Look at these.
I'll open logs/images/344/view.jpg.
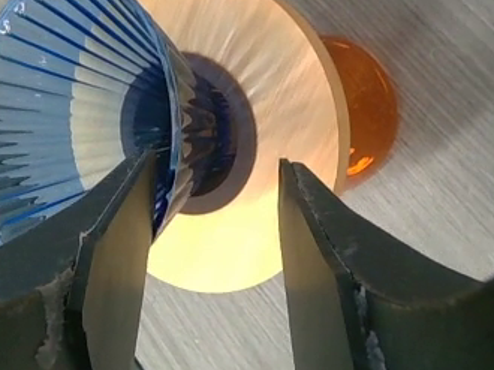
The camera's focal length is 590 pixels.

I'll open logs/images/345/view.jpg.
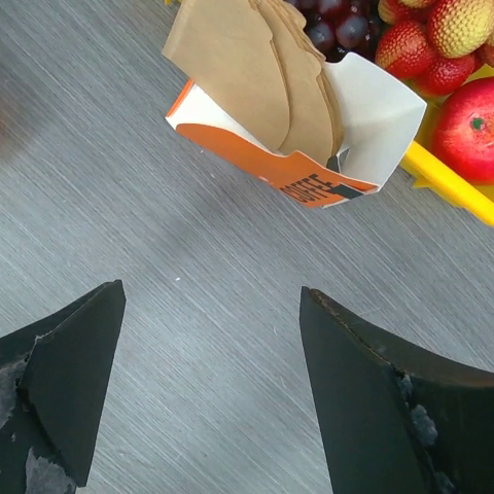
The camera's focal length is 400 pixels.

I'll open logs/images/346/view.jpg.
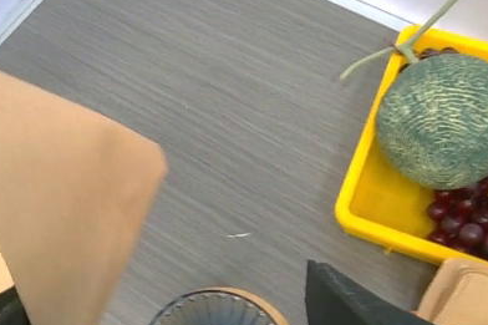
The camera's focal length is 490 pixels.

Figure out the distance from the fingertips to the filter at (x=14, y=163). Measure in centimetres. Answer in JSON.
{"result_cm": 6.3}
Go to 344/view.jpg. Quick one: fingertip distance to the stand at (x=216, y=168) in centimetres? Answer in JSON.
{"result_cm": 6.2}
